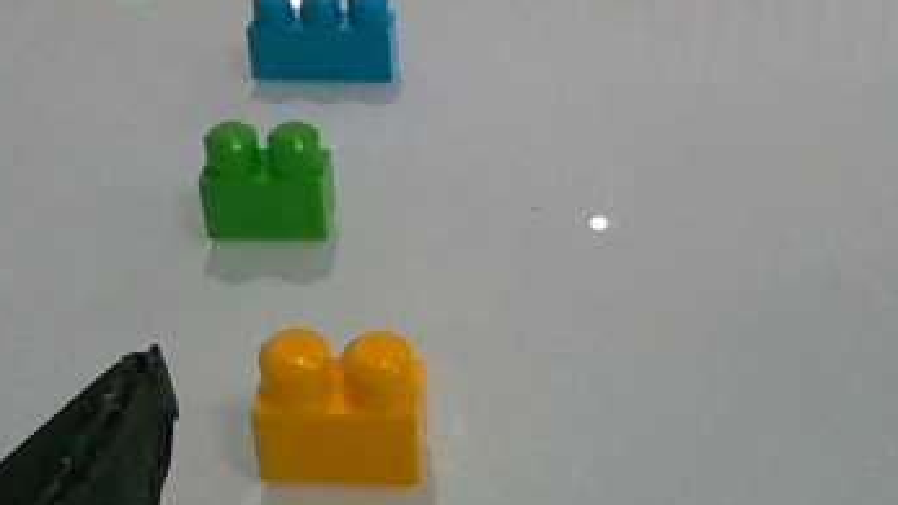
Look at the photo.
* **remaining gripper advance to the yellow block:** 20.3 cm
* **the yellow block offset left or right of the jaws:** Left by 5.7 cm
